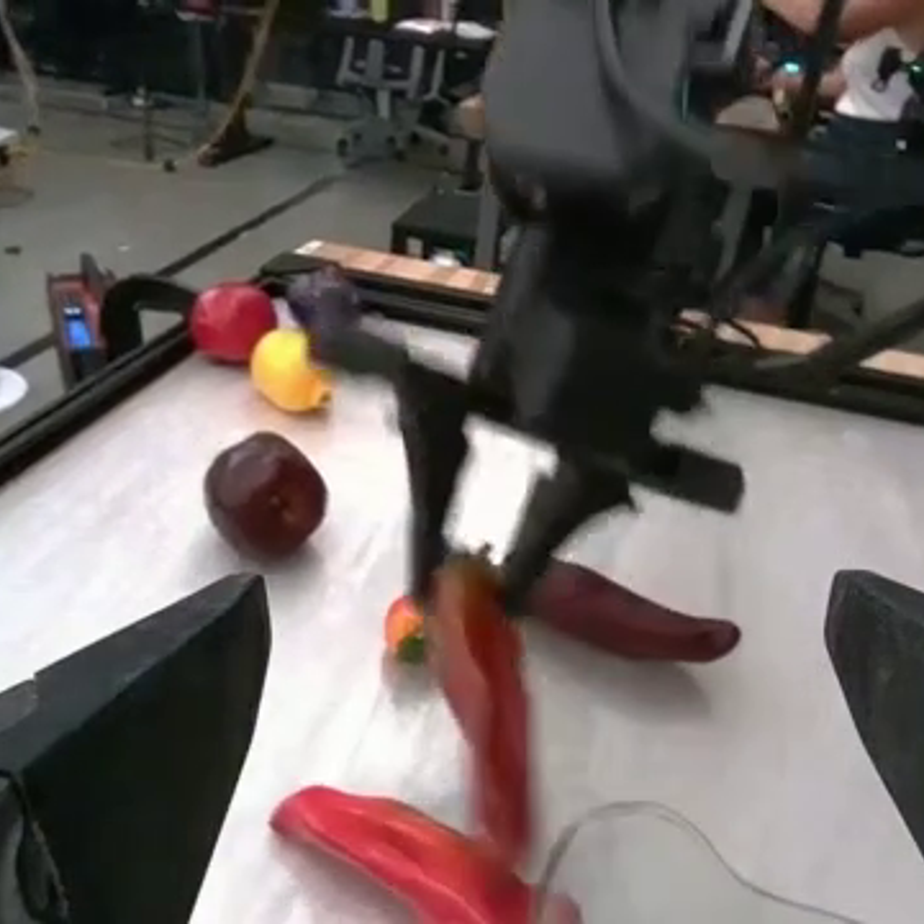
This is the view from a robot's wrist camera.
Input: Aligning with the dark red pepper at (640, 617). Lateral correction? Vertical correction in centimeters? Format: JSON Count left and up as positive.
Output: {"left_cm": -7.4, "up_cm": -15.9}
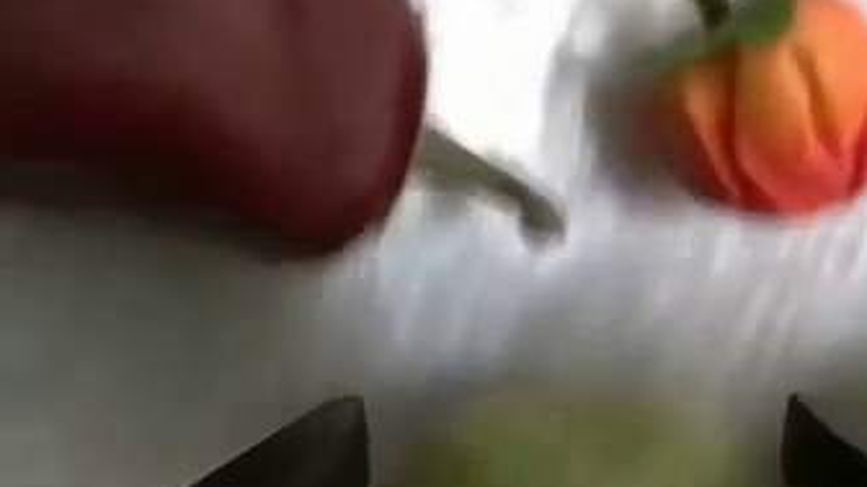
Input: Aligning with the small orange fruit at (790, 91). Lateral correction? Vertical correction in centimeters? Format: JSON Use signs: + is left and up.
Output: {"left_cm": -2.5, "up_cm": 4.3}
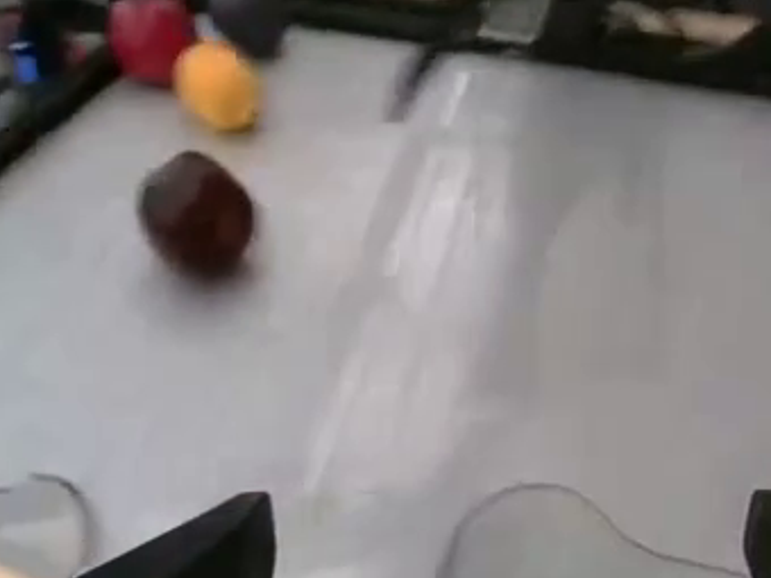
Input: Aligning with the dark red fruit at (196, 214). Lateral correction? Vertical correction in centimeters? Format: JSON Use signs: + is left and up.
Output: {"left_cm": 14.8, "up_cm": 1.4}
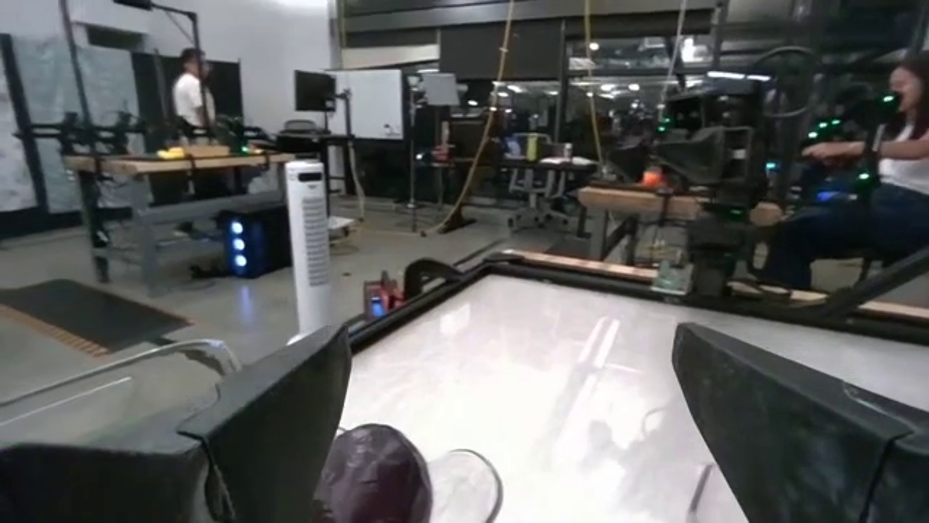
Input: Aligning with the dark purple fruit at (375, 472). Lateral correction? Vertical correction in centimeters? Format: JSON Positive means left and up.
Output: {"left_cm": 4.6, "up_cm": -7.8}
